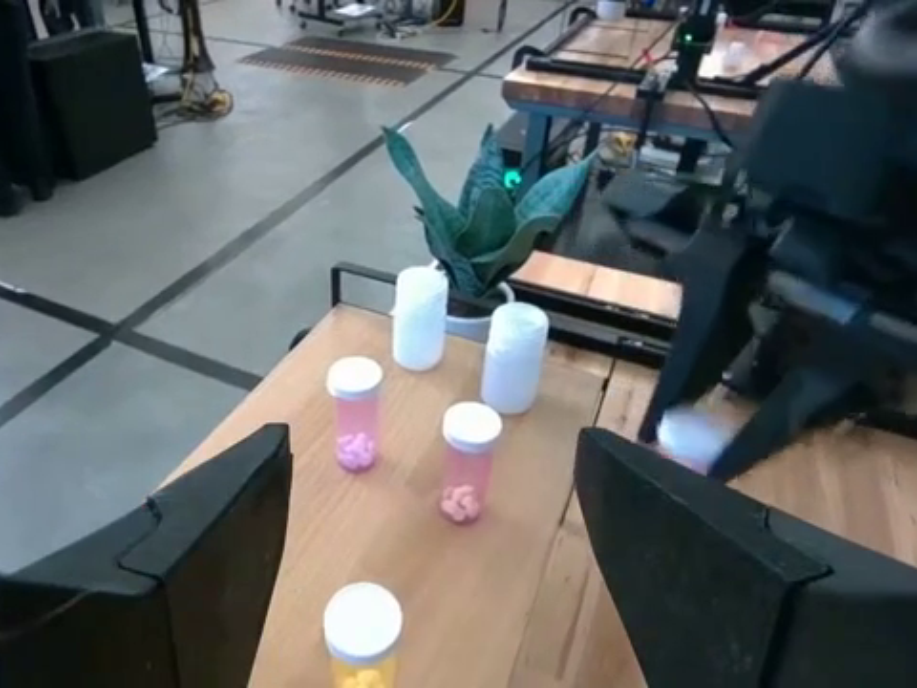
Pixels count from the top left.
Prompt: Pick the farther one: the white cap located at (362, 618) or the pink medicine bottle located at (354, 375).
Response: I think the pink medicine bottle.

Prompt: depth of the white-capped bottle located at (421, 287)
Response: Looks like 372 millimetres.

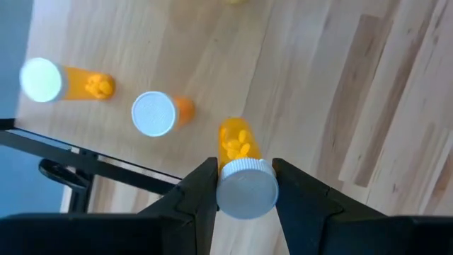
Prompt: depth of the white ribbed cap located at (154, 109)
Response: Looks like 132 millimetres.

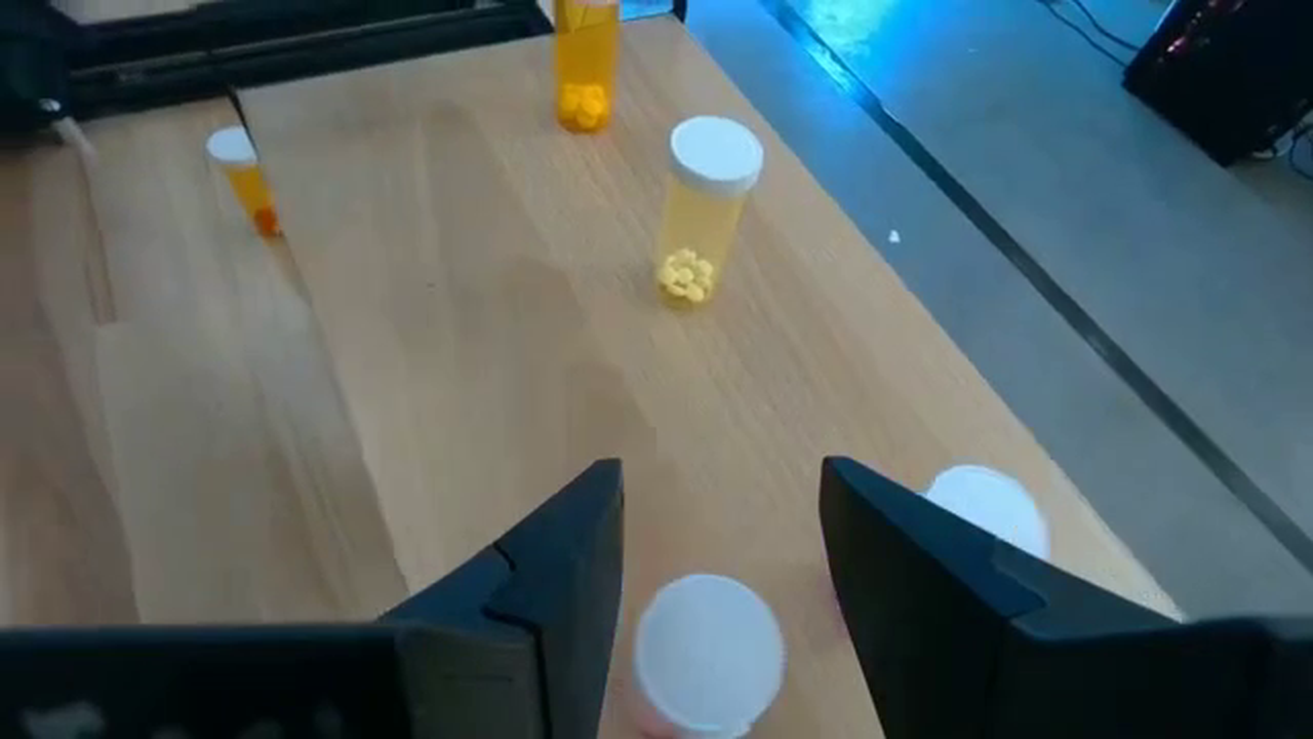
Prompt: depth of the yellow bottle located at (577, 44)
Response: Looks like 241 millimetres.

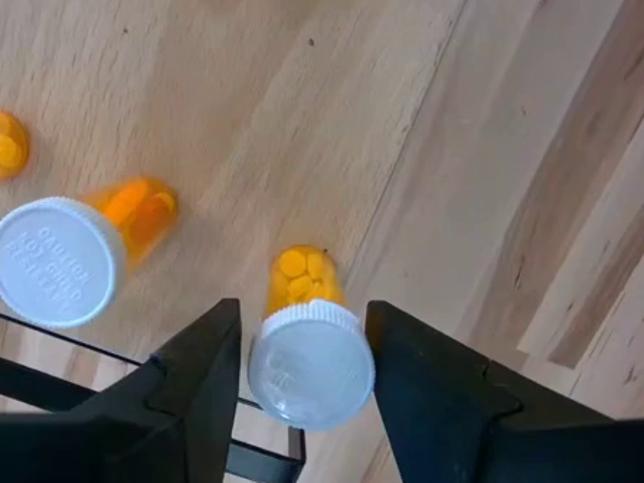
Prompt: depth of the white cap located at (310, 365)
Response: Looks like 89 millimetres.

